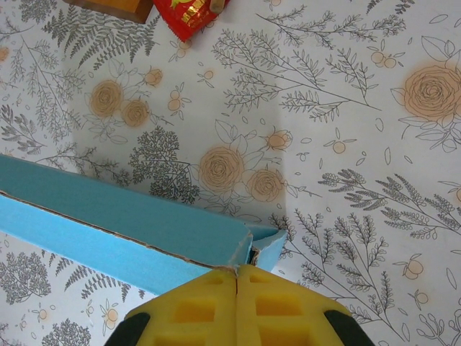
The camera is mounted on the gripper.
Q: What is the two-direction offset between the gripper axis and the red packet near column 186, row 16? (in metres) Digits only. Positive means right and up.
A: [-0.041, 0.093]
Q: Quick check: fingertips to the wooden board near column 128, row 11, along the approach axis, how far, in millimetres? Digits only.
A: 245
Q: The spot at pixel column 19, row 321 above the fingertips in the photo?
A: no
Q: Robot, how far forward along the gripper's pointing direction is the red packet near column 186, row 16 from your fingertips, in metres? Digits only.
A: 0.218
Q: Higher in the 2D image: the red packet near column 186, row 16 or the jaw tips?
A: the red packet near column 186, row 16
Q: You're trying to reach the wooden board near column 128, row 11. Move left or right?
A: left
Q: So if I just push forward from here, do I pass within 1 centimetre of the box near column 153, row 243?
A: no
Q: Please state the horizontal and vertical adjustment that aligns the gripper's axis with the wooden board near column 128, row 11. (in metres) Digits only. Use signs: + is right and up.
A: [-0.101, 0.100]
